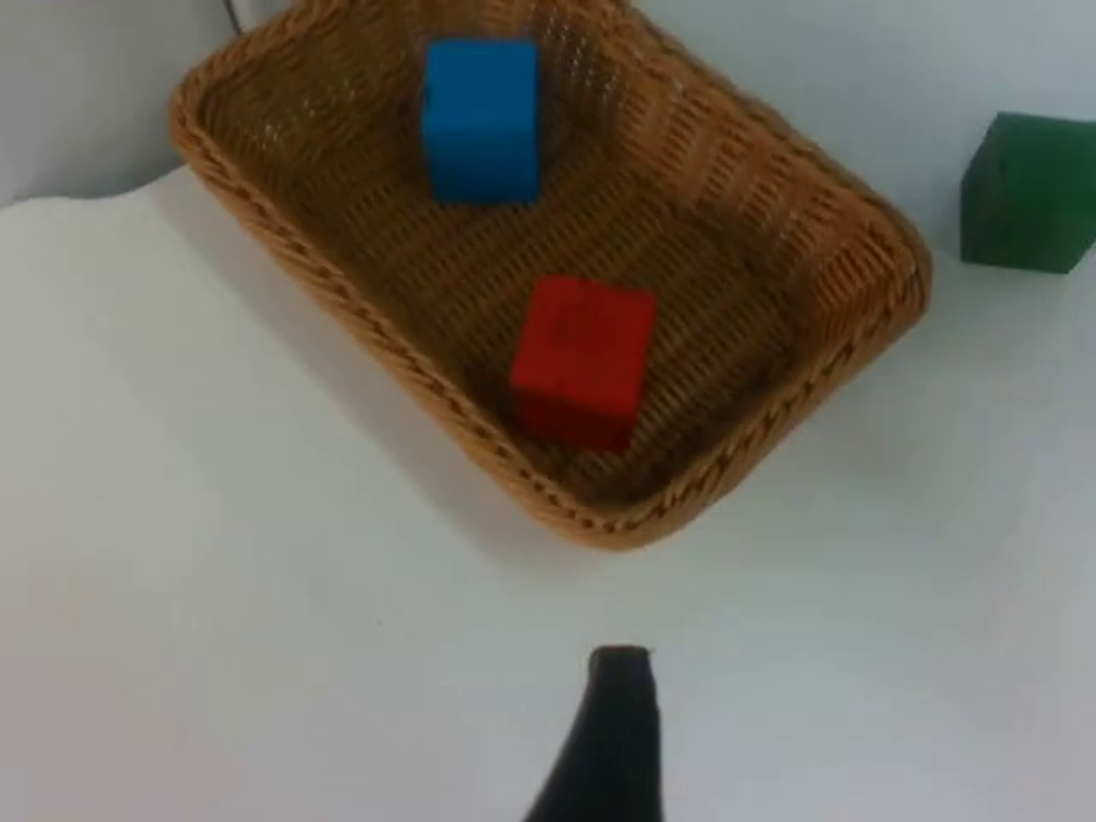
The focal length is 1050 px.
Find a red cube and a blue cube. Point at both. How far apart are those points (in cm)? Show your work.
Red cube: pixel (583, 360), depth: about 39.9 cm
Blue cube: pixel (482, 117), depth: about 45.0 cm
Offset across the image: about 11.5 cm
Depth offset = 45.0 - 39.9 = 5.1 cm
Distance = sqrt(offset across the image^2 + depth offset^2) = sqrt(11.5^2 + 5.1^2) = 12.6 cm
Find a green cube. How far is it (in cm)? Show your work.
Position in the image: (1028, 190)
Opposite edges: (1027, 115), (1027, 269)
Span in pixels = 269 - 115 = 154 px
Real span: about 6.8 cm
Distance = focal length * real span / span in pixels = 1050 * 6.8 / 154 = 46.4 cm
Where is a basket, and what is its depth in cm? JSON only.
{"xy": [857, 225], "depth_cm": 42.9}
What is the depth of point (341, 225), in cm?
48.8
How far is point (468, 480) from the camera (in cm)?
44.7
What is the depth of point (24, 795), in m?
0.393
